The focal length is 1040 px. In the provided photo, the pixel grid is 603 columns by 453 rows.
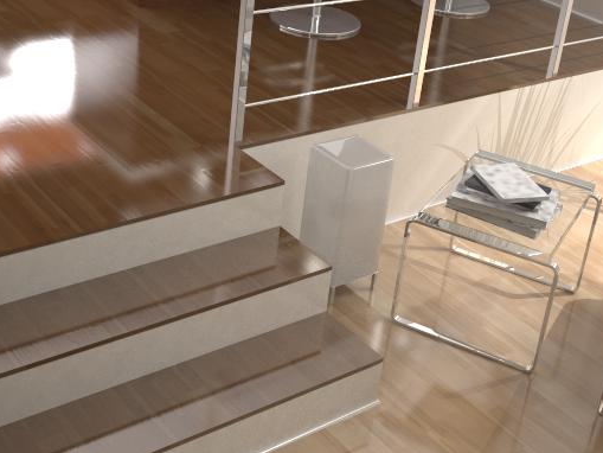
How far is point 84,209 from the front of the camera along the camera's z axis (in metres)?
2.75

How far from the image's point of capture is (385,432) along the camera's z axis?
2.80 m

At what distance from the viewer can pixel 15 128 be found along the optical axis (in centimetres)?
312

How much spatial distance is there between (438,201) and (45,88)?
135 centimetres

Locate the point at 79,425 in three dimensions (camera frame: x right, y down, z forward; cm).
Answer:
(-52, 46, 248)

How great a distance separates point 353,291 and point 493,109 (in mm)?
991

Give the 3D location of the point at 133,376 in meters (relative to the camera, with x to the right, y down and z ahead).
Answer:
(-0.42, 0.37, 2.64)

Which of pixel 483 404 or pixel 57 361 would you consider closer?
pixel 57 361

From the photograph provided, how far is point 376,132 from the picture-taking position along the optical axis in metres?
3.54

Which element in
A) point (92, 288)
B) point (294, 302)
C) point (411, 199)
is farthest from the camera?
point (411, 199)

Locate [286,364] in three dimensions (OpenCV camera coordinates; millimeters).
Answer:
(-40, 358, 2760)

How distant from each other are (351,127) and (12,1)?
1598mm

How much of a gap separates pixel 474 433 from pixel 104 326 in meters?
1.03

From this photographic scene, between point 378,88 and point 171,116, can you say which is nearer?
point 171,116

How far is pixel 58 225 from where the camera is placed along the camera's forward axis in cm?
266

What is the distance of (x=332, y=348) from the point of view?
2843mm

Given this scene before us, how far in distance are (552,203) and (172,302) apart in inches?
45.9

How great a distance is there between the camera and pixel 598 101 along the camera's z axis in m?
4.30

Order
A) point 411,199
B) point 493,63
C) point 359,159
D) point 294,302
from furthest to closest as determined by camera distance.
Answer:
point 493,63 → point 411,199 → point 359,159 → point 294,302

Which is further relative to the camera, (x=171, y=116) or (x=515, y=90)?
(x=515, y=90)

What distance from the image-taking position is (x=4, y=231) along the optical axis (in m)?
2.61

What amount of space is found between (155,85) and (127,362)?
1233 mm

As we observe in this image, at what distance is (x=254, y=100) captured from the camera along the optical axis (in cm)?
351
